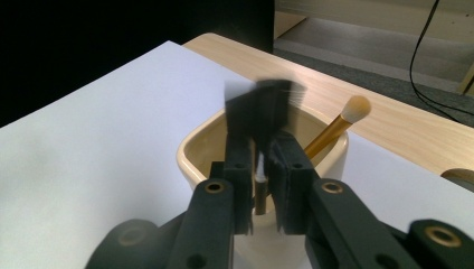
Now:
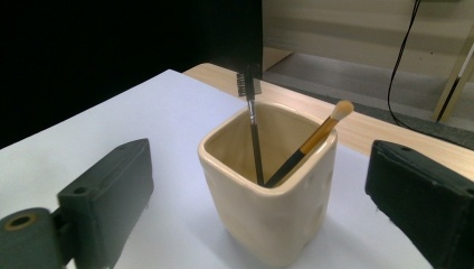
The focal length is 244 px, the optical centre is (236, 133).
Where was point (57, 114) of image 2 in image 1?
[59, 89]
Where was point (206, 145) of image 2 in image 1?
[186, 149]
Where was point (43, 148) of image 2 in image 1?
[36, 130]
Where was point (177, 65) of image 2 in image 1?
[181, 34]
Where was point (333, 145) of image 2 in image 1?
[343, 153]
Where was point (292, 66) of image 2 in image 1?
[306, 33]
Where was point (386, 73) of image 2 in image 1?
[410, 39]
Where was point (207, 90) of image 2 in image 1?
[207, 65]
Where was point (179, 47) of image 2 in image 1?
[183, 14]
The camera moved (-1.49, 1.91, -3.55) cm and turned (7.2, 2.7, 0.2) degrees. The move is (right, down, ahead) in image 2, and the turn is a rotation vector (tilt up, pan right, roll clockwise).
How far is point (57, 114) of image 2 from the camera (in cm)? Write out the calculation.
Match in image 1: (59, 89)
Lens distortion: small
With the camera's turn undone = (59, 89) rotated by (-7.2, -2.7, -0.2) degrees = (44, 120)
Parallax in x = 44 - 57 = -13 px
Pixels from centre = 44 - 236 = -192 px
Depth = (focal length * move right - pixels from centre * move ahead) / parallax = (244 * (-1.49) - (-192) * (-3.55)) / (-13) = (-363.56 - 681.6) / (-13) = -1045.16 / (-13) = 80.4 cm
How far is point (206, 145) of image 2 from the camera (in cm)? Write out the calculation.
Match in image 1: (186, 149)
Lens distortion: small
With the camera's turn undone = (186, 149) rotated by (-7.2, -2.7, -0.2) degrees = (173, 181)
Parallax in y = 181 - 145 = 36 px
Pixels from centre = 181 - 133 = 48 px
Depth = (focal length * move down - pixels from centre * move ahead) / parallax = (244 * 1.91 - 48 * (-3.55)) / 36 = (466.04 - (-170.4)) / 36 = 636.44 / 36 = 17.7 cm
